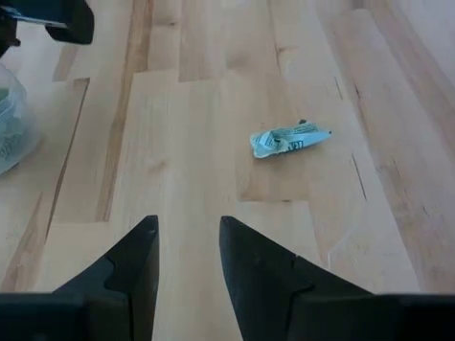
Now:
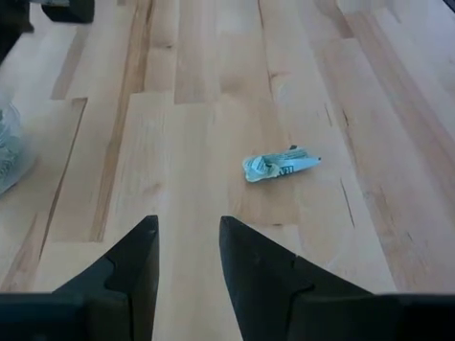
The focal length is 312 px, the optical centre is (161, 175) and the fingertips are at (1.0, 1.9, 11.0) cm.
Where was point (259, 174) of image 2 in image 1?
[267, 150]
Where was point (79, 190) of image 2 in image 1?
[83, 170]
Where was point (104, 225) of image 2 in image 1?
[110, 205]
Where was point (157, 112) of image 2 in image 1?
[161, 91]
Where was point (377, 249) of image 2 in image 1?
[391, 223]
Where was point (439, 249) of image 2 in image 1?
out of view
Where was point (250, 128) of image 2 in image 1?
[257, 104]
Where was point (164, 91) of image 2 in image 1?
[168, 69]
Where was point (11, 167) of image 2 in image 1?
[14, 146]
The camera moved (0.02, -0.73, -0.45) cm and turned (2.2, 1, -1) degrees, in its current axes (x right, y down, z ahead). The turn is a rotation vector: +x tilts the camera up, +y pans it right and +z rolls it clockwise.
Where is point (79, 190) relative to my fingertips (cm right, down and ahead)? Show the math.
Match in image 1: (83, 170)
Lens distortion: small
Corrected for the turn = (83, 170) rotated by (-2.2, -1, 1) degrees = (77, 181)
Disparity in y = 181 - 190 = -9 px, too small to triangulate
Depth ~ 24.4 cm
Right of the camera = (x - centre x) * depth / focal length = (79 - 161) * 24.4 / 312 = -6.4 cm
Down from the camera = (y - centre y) * depth / focal length = (190 - 175) * 24.4 / 312 = 1.2 cm
From the fingertips = (right, down, depth) - fingertips = (-6.4, 1.2, 24.4) - (1.0, 1.9, 11.0) = (-7.4, -0.7, 13.4) cm
Between the fingers? no
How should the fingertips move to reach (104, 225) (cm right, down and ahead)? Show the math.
Match in image 1: (110, 205)
Lens distortion: small
Corrected for the turn = (110, 205) rotated by (-2.2, -1, 1) degrees = (104, 216)
Disparity in y = 216 - 225 = -9 px, too small to triangulate
Depth ~ 22.2 cm
Right of the camera = (x - centre x) * depth / focal length = (104 - 161) * 22.2 / 312 = -4.1 cm
Down from the camera = (y - centre y) * depth / focal length = (225 - 175) * 22.2 / 312 = 3.6 cm
From the fingertips = (right, down, depth) - fingertips = (-4.1, 3.6, 22.2) - (1.0, 1.9, 11.0) = (-5.1, 1.7, 11.2) cm
Between the fingers? no
